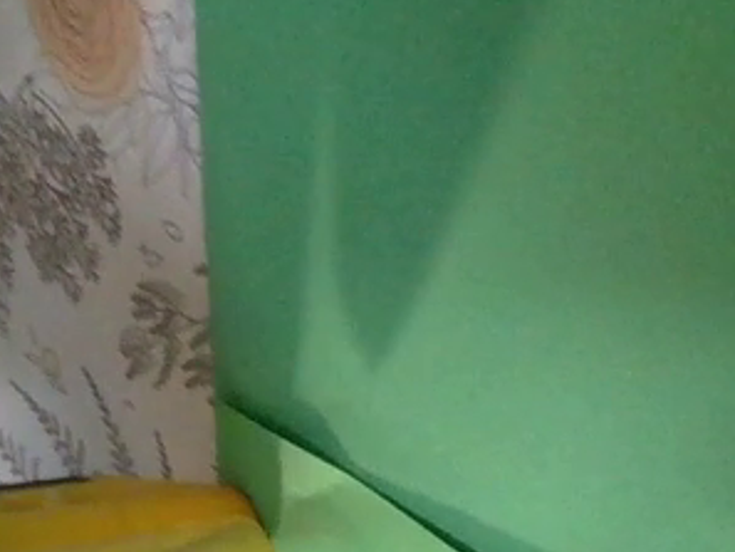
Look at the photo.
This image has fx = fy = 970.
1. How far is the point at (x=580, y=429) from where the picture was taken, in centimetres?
11.8 centimetres
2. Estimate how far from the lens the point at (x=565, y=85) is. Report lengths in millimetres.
104 millimetres
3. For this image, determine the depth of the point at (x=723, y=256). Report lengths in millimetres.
98 millimetres
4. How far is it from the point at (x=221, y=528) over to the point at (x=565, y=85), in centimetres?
9.1 centimetres
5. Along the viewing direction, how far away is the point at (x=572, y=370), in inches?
4.6 inches
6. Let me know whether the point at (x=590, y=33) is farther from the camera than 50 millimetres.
Yes
